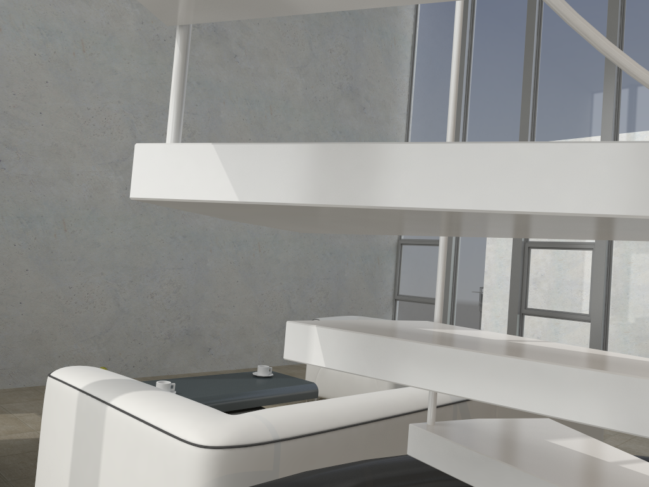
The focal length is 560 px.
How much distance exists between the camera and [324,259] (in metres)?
6.77

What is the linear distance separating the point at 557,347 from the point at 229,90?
5378 millimetres

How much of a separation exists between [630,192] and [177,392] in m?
2.84

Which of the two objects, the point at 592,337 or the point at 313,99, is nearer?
the point at 592,337

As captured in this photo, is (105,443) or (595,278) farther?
(595,278)

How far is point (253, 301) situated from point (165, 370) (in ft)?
3.86

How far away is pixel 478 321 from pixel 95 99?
16.0 ft

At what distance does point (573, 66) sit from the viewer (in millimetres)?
6363

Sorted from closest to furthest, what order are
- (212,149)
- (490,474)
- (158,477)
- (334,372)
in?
(212,149) → (490,474) → (158,477) → (334,372)

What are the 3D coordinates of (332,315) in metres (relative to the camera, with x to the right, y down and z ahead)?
(0.10, 0.88, 6.89)

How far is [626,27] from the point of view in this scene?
600cm

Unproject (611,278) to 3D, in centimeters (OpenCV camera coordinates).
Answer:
(300, 37, 587)

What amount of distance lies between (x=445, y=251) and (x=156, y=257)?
14.6 ft

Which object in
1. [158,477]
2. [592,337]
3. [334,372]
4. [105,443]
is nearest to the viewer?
[158,477]

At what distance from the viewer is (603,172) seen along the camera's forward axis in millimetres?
439

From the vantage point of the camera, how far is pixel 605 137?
5936 mm

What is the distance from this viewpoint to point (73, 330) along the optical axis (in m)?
4.66

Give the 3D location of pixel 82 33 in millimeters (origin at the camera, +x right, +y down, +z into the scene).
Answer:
(-2010, -1742, 4661)

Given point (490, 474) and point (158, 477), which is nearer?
point (490, 474)

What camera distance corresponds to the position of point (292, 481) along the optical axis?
1017 millimetres

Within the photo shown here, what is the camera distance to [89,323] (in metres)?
4.76

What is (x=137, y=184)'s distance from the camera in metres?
0.59

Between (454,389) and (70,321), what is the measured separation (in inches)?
180
